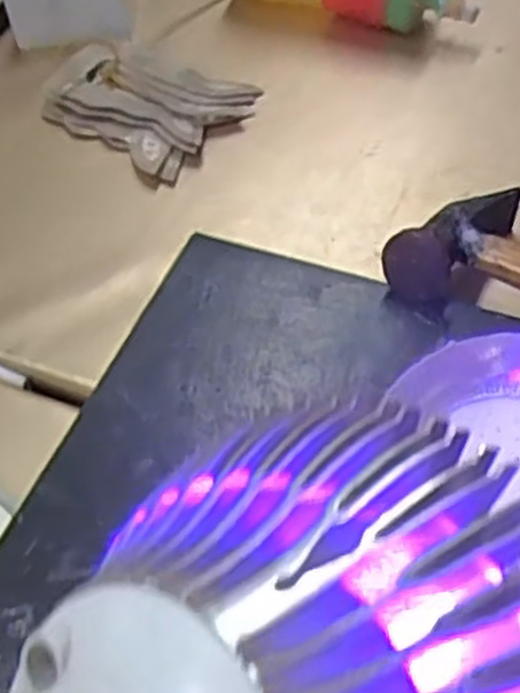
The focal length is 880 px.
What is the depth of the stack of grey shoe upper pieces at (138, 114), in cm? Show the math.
Edge pixels: (70, 56), (246, 118)
True span: about 10.5 cm
Span in the image = sqrt((246 - 70)^2 + (118 - 56)^2) = 187 px
Distance from the camera = focal length * true span / span in the image = 880 * 10.5 / 187 = 49.4 cm
